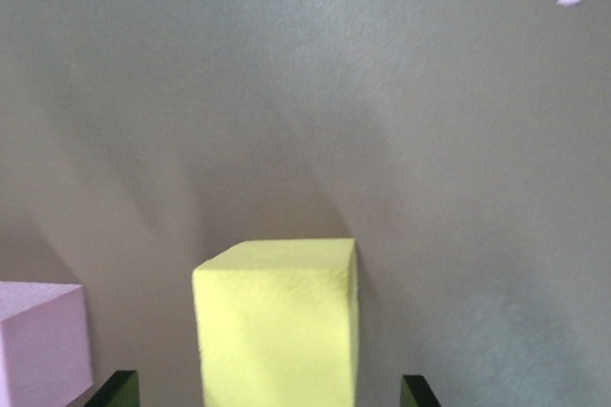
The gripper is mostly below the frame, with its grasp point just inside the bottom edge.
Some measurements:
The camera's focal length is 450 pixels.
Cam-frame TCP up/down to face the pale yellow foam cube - Up
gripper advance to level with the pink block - 0.036 m
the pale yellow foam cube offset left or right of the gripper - 0.002 m to the right
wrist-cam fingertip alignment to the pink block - 0.121 m to the left; 0.008 m up
